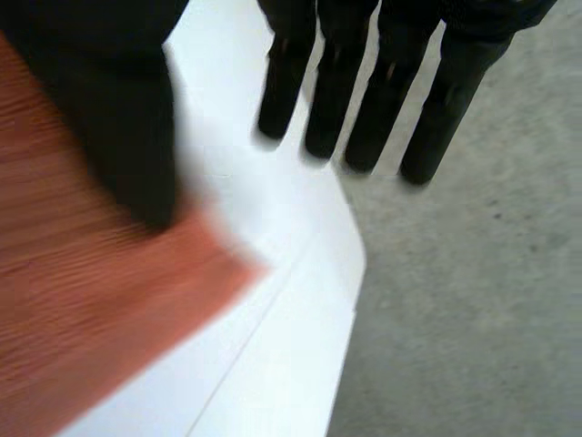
Input: So how far away from us is the spot at pixel (68, 408) in this picture?
(A) 25.0 cm
(B) 45.1 cm
(C) 13.9 cm
(D) 81.1 cm
Output: (C) 13.9 cm
Input: So which is further, the spot at pixel (231, 384) or the spot at pixel (543, 152)?
(A) the spot at pixel (543, 152)
(B) the spot at pixel (231, 384)
Output: (A) the spot at pixel (543, 152)
Input: Next: depth of the spot at pixel (549, 237) minus depth of the spot at pixel (215, 21).
(A) 7.0 cm
(B) 16.9 cm
(C) 10.9 cm
(D) 26.3 cm
Output: (B) 16.9 cm
Input: Depth reading at the spot at pixel (376, 291)?
(A) 64.7 cm
(B) 30.6 cm
Output: (A) 64.7 cm
Input: What's the depth of the spot at pixel (307, 374) in this frame?
(A) 31.0 cm
(B) 14.6 cm
Output: (A) 31.0 cm
Input: What's the 3D distance the spot at pixel (231, 384) to the spot at pixel (543, 152)?
(A) 27.5 cm
(B) 50.7 cm
Output: (B) 50.7 cm
Input: What's the 3D distance the spot at pixel (215, 21) to the spot at pixel (549, 237)?
(A) 19.8 cm
(B) 32.7 cm
(C) 12.0 cm
(D) 53.9 cm
Output: (D) 53.9 cm
Input: If you measured straight from the spot at pixel (376, 291) to the spot at pixel (307, 374) with a ruler, what would you get?
(A) 126.4 cm
(B) 68.1 cm
(C) 36.6 cm
Output: (C) 36.6 cm
